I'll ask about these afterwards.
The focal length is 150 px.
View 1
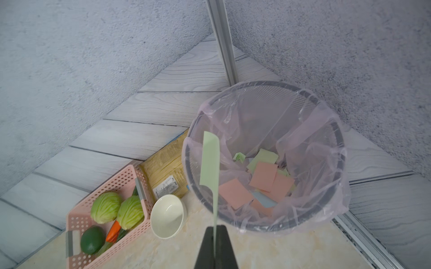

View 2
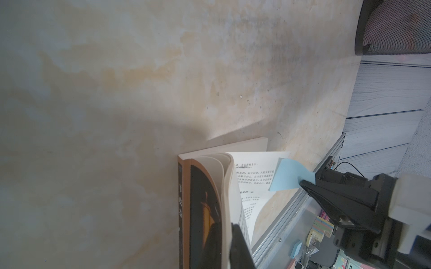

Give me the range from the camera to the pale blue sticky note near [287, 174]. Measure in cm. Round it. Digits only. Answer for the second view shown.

21

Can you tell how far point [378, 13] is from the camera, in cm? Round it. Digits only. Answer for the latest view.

40

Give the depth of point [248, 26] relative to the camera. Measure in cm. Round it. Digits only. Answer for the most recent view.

16

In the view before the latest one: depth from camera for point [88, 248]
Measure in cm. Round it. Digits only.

48

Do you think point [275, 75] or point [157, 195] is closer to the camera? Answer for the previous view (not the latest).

point [275, 75]

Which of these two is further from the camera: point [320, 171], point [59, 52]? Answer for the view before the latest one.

point [59, 52]

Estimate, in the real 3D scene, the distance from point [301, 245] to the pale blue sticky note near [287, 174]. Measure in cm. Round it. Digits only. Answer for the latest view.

69

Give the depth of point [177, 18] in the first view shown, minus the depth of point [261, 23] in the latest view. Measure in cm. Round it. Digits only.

23

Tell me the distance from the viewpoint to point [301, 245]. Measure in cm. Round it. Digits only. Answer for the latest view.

68

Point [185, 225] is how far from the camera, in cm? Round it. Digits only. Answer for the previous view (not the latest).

48

